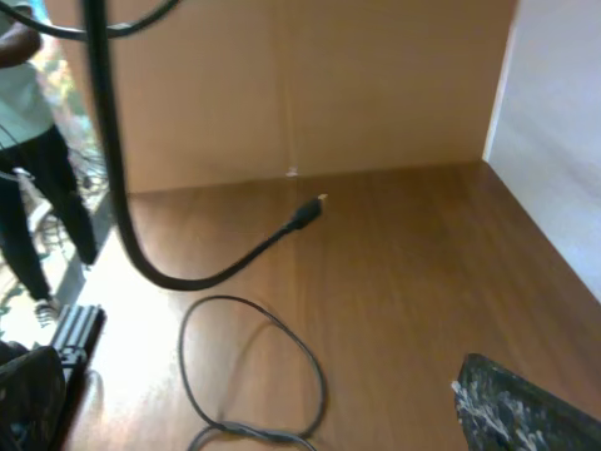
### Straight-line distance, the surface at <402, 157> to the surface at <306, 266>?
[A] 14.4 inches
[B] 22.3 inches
A

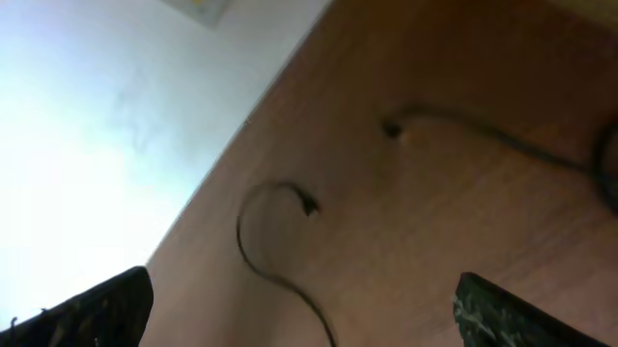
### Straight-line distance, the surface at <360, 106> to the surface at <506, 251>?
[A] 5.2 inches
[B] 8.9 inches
B

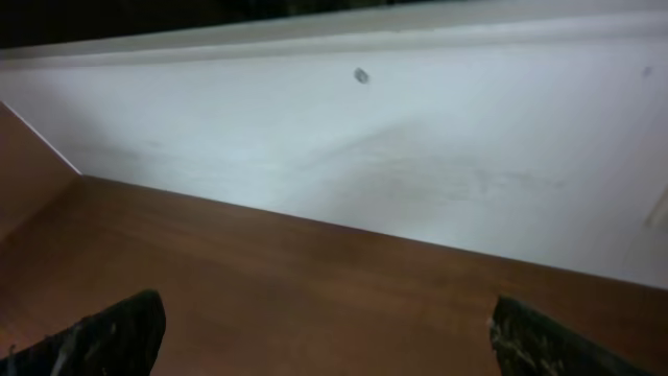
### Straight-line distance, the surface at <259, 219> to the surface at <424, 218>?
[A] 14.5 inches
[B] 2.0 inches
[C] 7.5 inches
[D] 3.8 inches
A

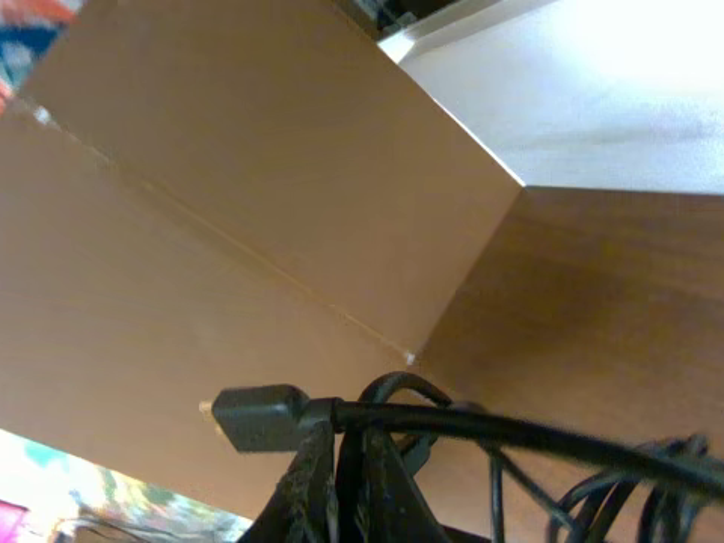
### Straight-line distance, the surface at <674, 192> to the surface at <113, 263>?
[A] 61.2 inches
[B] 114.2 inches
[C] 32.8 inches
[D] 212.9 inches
C

